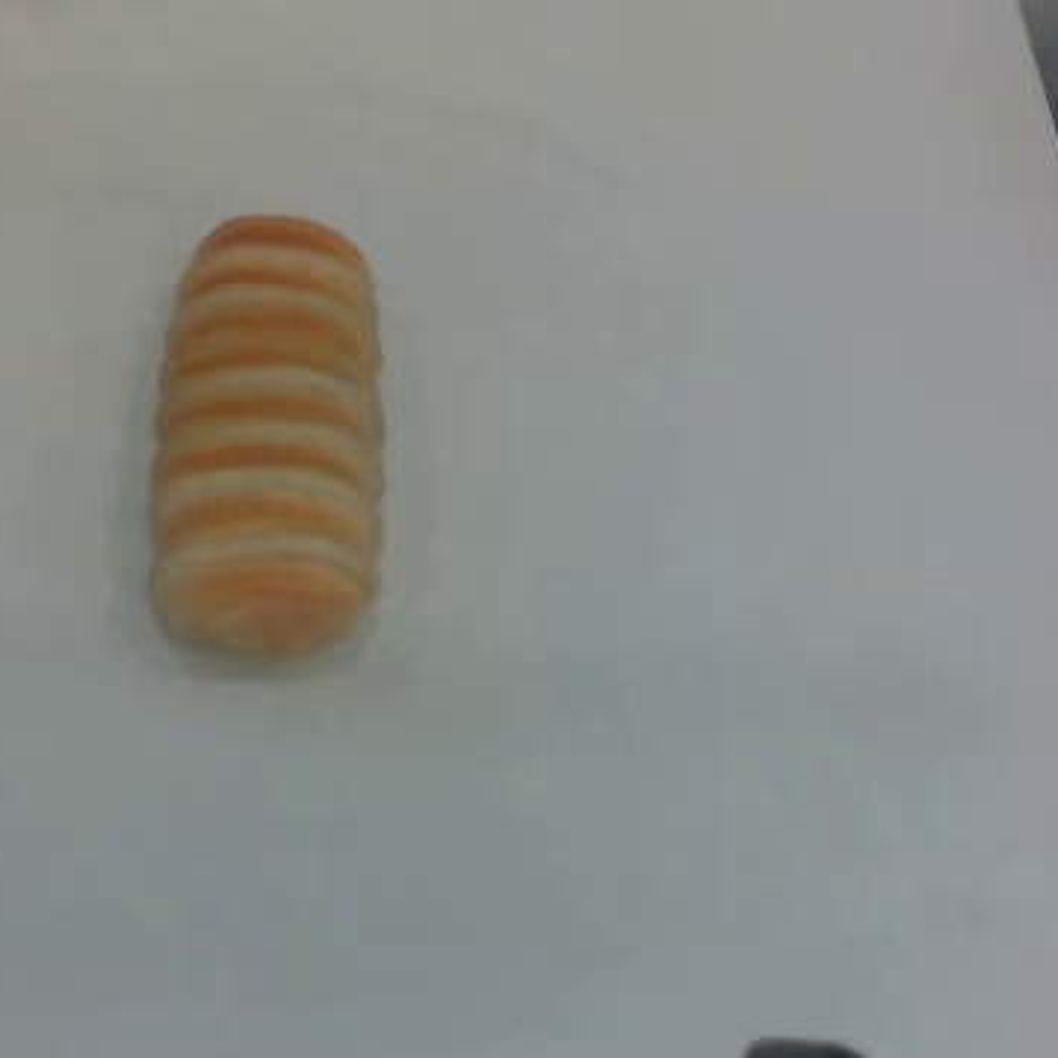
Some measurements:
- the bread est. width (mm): 61
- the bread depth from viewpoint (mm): 478
